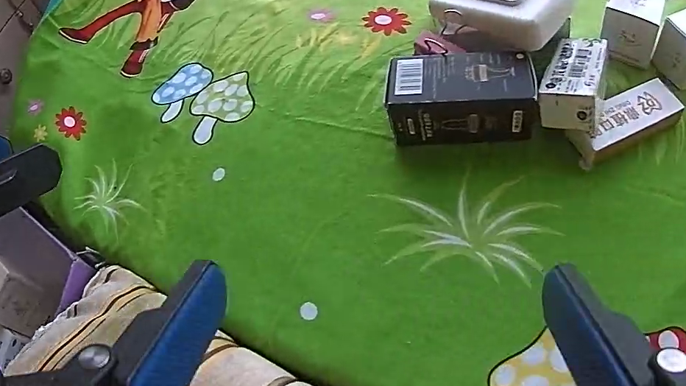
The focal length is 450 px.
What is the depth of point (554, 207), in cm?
23.7
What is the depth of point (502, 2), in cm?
25.7
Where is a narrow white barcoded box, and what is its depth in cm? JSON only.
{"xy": [572, 82], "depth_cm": 23.6}
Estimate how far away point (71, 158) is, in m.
0.31
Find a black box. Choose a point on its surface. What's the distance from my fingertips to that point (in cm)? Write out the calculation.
Where the fingertips would meet: at (389, 264), depth: about 12.9 cm
Black box: at (478, 95), depth: about 24.0 cm
Forward = object depth - fingertip depth = 24.0 - 12.9 = 11.1 cm
Right of the fingertips: about 4.9 cm
Down from the fingertips: about -6.0 cm
Straight-line distance = sqrt(forward^2 + right^2 + down^2) = sqrt(11.1^2 + 4.9^2 + (-6.0)^2) = 13.5 cm
